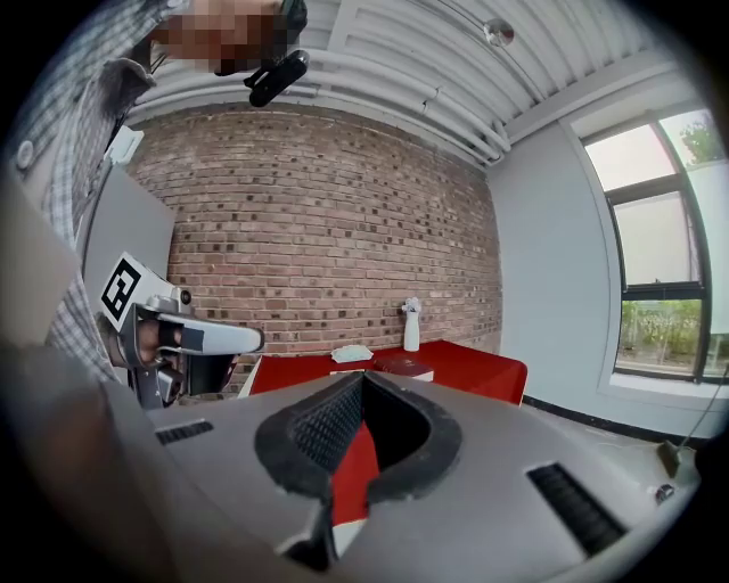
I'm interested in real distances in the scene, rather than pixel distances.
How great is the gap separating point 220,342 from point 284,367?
0.696m

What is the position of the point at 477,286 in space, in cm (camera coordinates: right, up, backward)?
(103.0, 2.6, -138.7)

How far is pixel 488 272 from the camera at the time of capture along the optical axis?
4.779 feet

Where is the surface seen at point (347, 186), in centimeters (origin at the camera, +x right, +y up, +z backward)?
(-9.8, 65.5, -99.6)

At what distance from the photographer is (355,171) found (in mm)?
1019

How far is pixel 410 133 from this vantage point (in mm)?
1214

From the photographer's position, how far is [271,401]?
6.3cm

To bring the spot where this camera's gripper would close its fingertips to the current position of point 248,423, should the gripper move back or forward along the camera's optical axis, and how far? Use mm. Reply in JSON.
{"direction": "back", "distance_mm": 62}

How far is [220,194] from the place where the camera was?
73.3cm

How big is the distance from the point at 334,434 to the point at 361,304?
937 mm

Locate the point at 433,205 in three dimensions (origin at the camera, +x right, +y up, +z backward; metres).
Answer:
(0.555, 0.666, -1.235)

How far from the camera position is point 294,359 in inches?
32.35

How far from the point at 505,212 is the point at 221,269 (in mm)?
2487

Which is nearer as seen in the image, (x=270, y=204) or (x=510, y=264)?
(x=270, y=204)

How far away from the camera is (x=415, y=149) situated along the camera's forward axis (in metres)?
1.214

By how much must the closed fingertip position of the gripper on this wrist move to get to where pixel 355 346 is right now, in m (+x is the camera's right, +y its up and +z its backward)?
(-0.033, -0.256, -0.789)

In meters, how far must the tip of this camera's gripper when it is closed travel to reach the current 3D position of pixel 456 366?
0.822

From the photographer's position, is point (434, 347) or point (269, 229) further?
point (434, 347)

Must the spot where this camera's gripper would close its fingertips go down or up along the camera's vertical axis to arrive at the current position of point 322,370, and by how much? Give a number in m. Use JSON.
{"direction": "down", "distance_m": 0.306}

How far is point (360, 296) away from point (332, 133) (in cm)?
116.8

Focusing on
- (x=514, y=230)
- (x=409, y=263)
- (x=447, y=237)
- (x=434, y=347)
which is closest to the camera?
(x=434, y=347)

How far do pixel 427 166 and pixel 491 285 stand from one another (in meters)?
1.257

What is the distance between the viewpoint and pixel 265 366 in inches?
27.30

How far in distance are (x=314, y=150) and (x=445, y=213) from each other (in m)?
1.097

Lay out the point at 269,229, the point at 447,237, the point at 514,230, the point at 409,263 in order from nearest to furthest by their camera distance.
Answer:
the point at 269,229 → the point at 409,263 → the point at 447,237 → the point at 514,230

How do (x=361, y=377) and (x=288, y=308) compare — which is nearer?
(x=361, y=377)

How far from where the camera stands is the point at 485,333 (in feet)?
4.673
